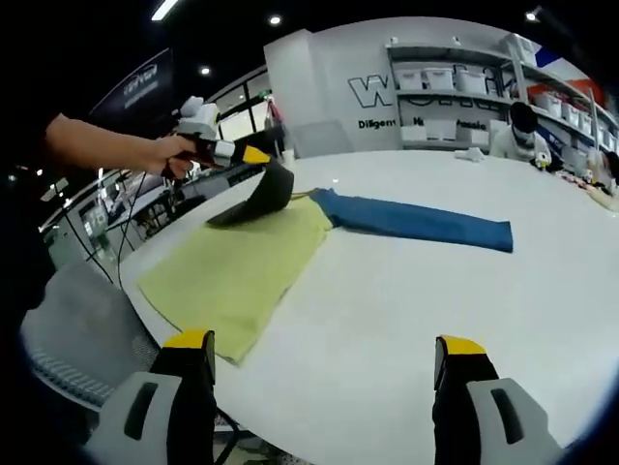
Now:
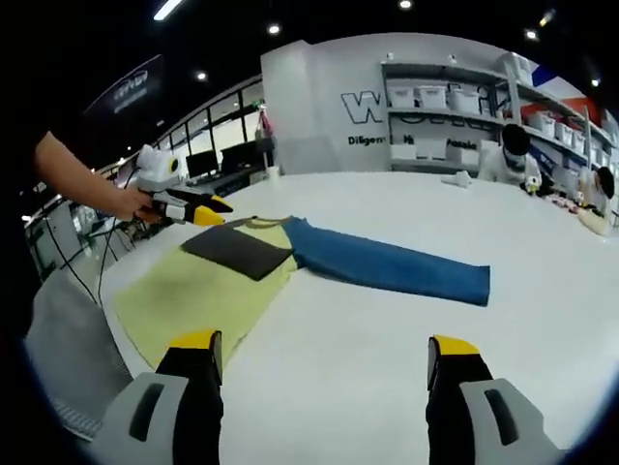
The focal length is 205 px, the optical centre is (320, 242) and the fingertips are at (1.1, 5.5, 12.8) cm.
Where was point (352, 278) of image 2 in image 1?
[386, 231]
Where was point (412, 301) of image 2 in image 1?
[442, 250]
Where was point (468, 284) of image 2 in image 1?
[492, 235]
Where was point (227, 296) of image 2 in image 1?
[262, 261]
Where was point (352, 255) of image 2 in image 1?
[383, 214]
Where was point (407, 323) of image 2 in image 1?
[436, 274]
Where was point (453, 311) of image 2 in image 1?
[480, 258]
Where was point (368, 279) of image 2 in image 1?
[401, 231]
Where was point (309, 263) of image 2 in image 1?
[344, 221]
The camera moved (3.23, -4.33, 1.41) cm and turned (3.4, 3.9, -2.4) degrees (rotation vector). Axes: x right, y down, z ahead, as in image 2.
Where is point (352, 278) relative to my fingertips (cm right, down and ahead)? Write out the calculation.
In image 1: (386, 231)
Lens distortion: small
Without the rotation = (386, 231) rotated by (-3.4, -3.9, 2.4) degrees = (371, 246)
Disparity in y = 246 - 278 = -32 px
Pixels from centre = 246 - 242 = 4 px
Depth = (focal length · move down - pixels from centre · move ahead) / disparity = (205 · (-4.33) - 4 · 1.41) / (-32) = (-887.65 - 5.64) / (-32) = -893.29 / (-32) = 27.9 cm
Right of the camera = (x - centre x) · depth / focal length = (352 - 320) · 27.9 / 205 = 4.4 cm
Down from the camera = (y - centre y) · depth / focal length = (278 - 242) · 27.9 / 205 = 4.9 cm
From the fingertips = (right, down, depth) - fingertips = (4.4, 4.9, 27.9) - (1.1, 5.5, 12.8) = (3.3, -0.6, 15.1) cm
Between the fingers? no
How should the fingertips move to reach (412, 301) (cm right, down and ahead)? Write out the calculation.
In image 1: (442, 250)
Lens distortion: too large to triangulate
Depth ≈ 22.5 cm
Right of the camera ≈ 11.1 cm
Down from the camera ≈ 7.2 cm
From the fingertips = (right, down, depth) - fingertips = (11.1, 7.2, 22.5) - (1.1, 5.5, 12.8) = (10.0, 1.7, 9.7) cm
Between the fingers? no
